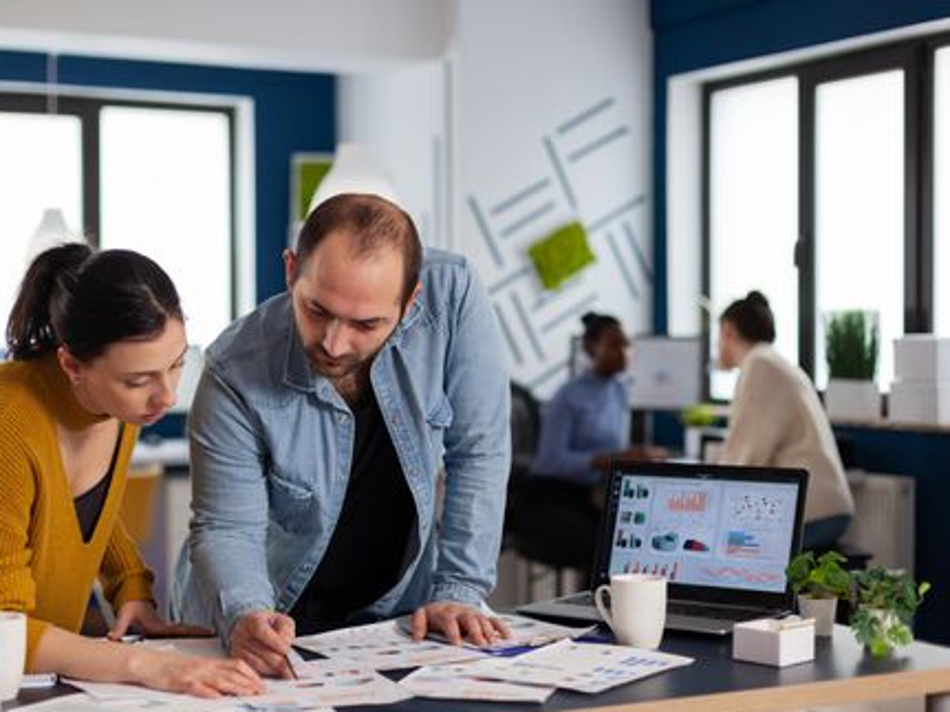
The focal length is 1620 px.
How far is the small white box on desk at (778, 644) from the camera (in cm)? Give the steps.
Endpoints: (732, 641), (815, 641)
Physical size ≈ 11.4 cm
Apparent size = 815 - 732 = 83 px
Distance = focal length × physical size / apparent size = 1620 × 11.4 / 83 = 222.5 cm
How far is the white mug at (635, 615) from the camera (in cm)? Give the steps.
Endpoints: (630, 573), (631, 646)
Physical size ≈ 10.4 cm
Apparent size = √((631 - 630)² + (646 - 573)²) = 73 px
Distance = focal length × physical size / apparent size = 1620 × 10.4 / 73 = 230.8 cm
